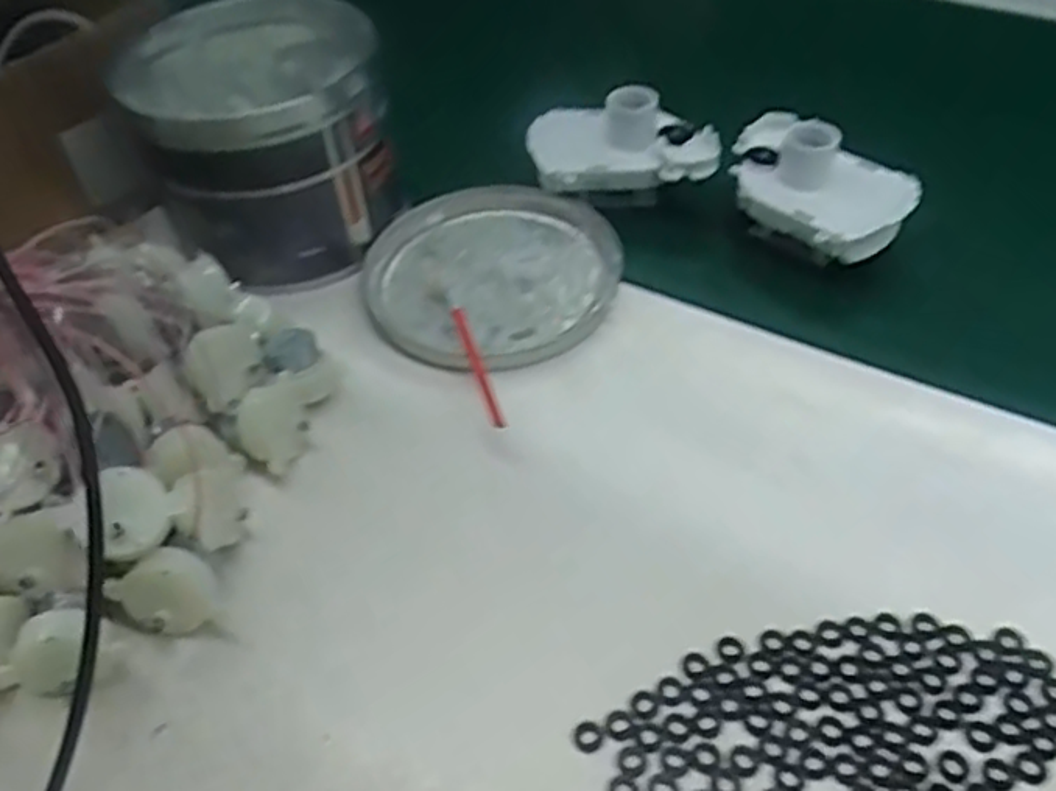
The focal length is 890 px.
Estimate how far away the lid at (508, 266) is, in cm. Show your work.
Opposite edges: (362, 277), (621, 277)
Actual size ≈ 13.5 cm
Size in the image = 621 − 362 = 259 px
Distance = focal length × actual size / size in the image = 890 × 13.5 / 259 = 46.4 cm
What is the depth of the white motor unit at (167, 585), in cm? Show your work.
Opposite edges: (104, 590), (217, 590)
Actual size ≈ 4.1 cm
Size in the image = 217 − 104 = 113 px
Distance = focal length × actual size / size in the image = 890 × 4.1 / 113 = 32.3 cm
